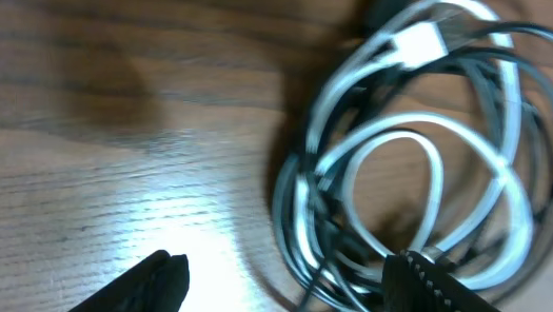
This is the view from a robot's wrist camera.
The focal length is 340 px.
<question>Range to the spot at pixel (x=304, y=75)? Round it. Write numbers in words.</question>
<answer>fourteen centimetres</answer>
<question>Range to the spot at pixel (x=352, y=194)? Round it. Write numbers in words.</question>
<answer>seventeen centimetres</answer>
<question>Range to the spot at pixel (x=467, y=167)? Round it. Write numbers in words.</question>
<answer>nineteen centimetres</answer>
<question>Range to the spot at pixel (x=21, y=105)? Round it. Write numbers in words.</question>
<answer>eleven centimetres</answer>
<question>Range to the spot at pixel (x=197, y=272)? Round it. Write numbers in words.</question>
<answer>fifteen centimetres</answer>
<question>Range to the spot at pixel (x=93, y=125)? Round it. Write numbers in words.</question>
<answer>twelve centimetres</answer>
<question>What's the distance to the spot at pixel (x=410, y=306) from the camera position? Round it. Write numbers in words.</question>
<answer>eight centimetres</answer>
